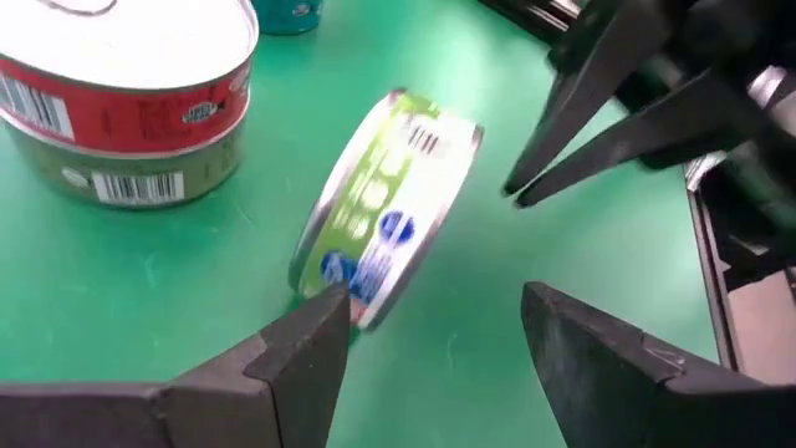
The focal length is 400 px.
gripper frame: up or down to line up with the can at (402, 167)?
up
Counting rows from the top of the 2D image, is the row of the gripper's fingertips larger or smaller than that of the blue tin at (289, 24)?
larger
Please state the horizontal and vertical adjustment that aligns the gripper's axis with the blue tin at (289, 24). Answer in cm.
left 8.1 centimeters, then up 9.0 centimeters
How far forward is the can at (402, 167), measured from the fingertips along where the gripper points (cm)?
2.1 centimeters
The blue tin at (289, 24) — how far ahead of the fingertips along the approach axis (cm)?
18.3 centimeters
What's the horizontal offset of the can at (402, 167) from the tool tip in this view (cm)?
left 1.0 centimeters
